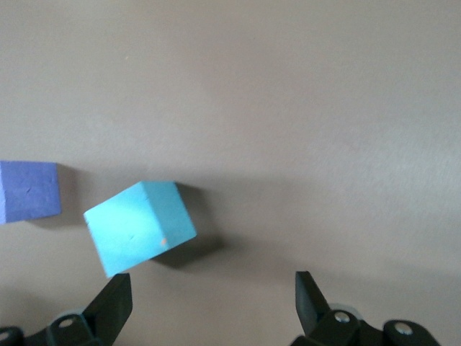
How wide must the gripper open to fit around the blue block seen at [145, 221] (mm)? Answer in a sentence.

The blue block seen at [145, 221] is roughly 57 millimetres across.

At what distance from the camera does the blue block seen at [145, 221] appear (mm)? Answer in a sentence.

The depth of the blue block seen at [145, 221] is 219 millimetres.

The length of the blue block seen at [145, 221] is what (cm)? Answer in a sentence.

The maximum extent of the blue block seen at [145, 221] is roughly 8.3 centimetres.

